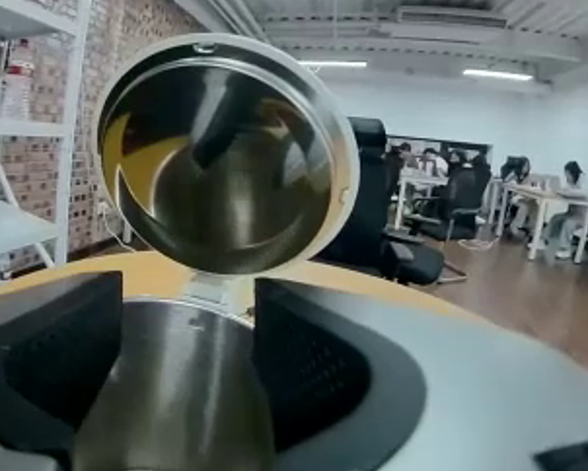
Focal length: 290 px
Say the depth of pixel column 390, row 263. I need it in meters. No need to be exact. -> 1.48 m, roughly.
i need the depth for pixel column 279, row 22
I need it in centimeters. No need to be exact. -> Somewhere near 361 cm.
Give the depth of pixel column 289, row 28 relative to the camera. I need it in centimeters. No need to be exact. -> Roughly 364 cm from the viewpoint.
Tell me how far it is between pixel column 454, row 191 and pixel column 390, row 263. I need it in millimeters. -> About 1624 mm apart.
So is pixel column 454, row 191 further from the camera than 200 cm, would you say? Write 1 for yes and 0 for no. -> 1
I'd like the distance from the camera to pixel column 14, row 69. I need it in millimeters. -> I'd estimate 603 mm.
